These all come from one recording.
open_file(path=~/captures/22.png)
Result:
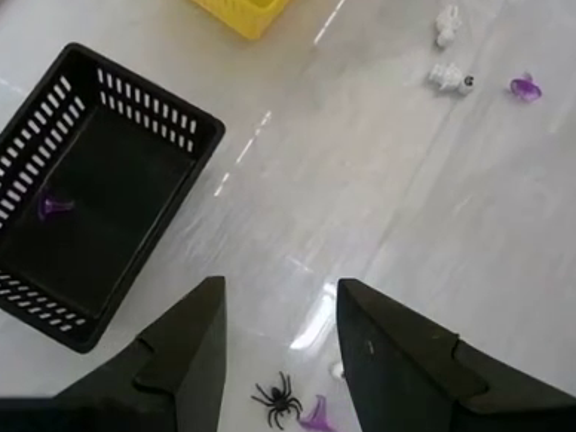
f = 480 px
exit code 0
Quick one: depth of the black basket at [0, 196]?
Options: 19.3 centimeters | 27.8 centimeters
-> 27.8 centimeters
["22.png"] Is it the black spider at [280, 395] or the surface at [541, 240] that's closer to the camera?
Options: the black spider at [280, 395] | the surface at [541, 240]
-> the black spider at [280, 395]
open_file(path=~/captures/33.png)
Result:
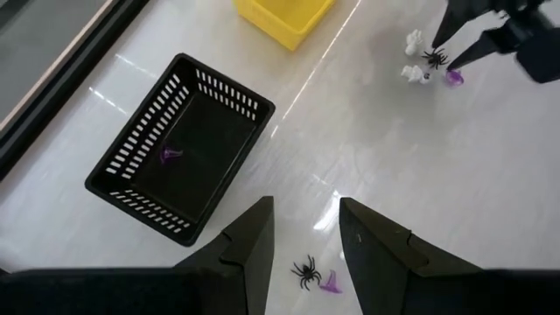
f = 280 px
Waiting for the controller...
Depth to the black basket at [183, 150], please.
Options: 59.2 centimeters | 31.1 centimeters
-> 31.1 centimeters
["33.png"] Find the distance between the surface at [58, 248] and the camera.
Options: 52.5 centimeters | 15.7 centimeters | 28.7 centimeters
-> 28.7 centimeters
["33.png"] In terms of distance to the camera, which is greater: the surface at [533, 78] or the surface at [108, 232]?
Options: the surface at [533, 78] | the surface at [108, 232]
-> the surface at [108, 232]
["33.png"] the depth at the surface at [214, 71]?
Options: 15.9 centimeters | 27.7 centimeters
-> 27.7 centimeters
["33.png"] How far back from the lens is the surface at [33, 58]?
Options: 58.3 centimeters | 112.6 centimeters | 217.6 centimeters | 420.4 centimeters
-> 112.6 centimeters
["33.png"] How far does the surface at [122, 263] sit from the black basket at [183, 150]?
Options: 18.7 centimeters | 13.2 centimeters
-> 13.2 centimeters
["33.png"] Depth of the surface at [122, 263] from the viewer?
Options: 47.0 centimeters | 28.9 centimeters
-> 28.9 centimeters
